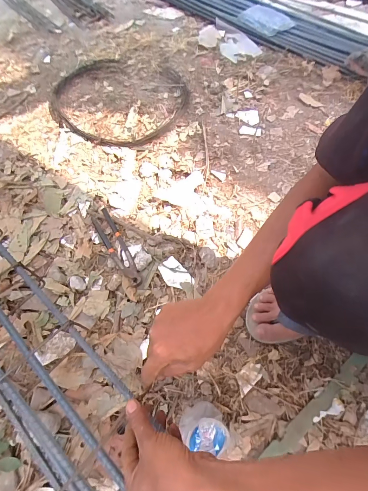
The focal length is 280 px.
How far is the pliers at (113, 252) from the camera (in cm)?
64.4
